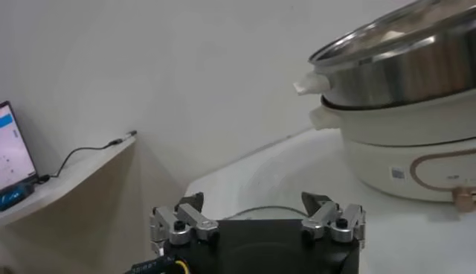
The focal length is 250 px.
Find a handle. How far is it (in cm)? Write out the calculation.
Location: (314, 84)
Edges: (297, 91), (326, 77)
Span in the image = sqrt((326 - 297)^2 + (91 - 77)^2) = 32 px
Actual span ≈ 4.5 cm
Depth = focal length * actual span / span in the image = 250 * 4.5 / 32 = 35.2 cm
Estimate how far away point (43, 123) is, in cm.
74.7
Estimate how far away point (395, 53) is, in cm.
24.6
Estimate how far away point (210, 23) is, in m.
0.641
